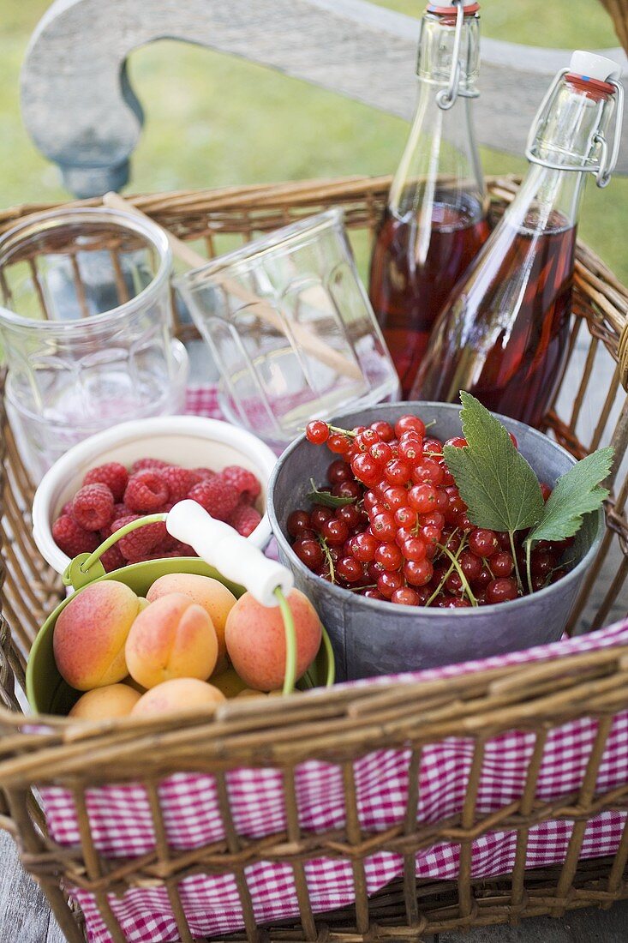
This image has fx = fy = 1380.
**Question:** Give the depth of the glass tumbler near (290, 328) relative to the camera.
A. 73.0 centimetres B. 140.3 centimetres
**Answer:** A

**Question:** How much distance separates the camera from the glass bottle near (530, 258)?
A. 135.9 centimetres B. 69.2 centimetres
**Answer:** B

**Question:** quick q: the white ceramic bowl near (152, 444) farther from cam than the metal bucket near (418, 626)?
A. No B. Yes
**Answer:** B

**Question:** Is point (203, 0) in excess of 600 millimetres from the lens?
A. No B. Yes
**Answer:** B

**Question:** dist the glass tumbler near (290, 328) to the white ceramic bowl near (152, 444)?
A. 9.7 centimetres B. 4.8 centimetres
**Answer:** A

